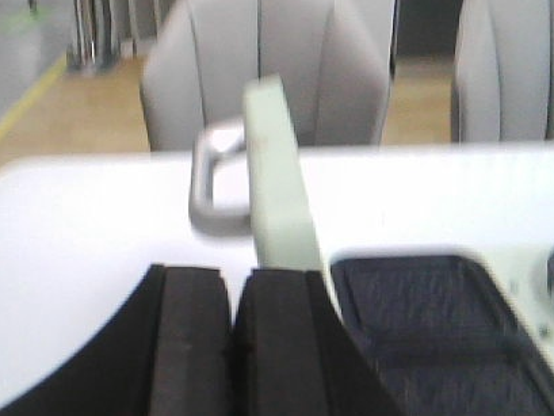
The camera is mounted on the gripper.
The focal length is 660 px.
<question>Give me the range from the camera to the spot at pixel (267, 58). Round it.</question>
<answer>Somewhere near 139 cm.</answer>
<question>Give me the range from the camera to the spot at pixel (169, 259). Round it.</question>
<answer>Somewhere near 74 cm.</answer>
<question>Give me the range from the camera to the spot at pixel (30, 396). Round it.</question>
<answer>Somewhere near 8 cm.</answer>
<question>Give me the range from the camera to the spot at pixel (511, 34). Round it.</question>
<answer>Somewhere near 137 cm.</answer>
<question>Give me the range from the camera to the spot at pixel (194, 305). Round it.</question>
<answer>Somewhere near 10 cm.</answer>
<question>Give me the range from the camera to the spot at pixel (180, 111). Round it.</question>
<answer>Somewhere near 134 cm.</answer>
